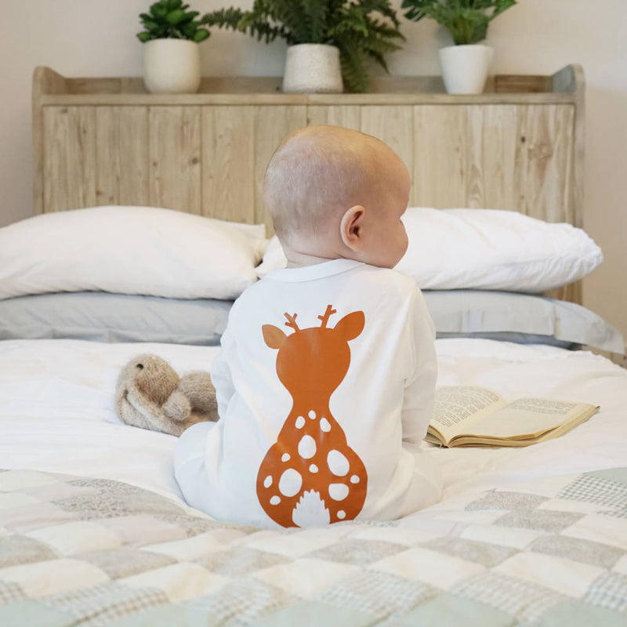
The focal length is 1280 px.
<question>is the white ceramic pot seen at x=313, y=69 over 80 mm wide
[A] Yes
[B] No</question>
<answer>[A]</answer>
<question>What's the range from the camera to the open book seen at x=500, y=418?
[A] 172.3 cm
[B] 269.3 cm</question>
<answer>[A]</answer>
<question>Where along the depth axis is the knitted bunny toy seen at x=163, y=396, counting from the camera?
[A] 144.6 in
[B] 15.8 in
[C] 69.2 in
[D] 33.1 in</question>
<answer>[C]</answer>
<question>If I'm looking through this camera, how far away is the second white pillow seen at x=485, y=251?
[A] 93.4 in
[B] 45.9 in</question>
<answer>[A]</answer>
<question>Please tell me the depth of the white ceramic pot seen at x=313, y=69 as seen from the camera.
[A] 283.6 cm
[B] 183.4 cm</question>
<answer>[A]</answer>
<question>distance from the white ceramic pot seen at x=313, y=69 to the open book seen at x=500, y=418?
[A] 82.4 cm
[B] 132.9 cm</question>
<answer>[B]</answer>
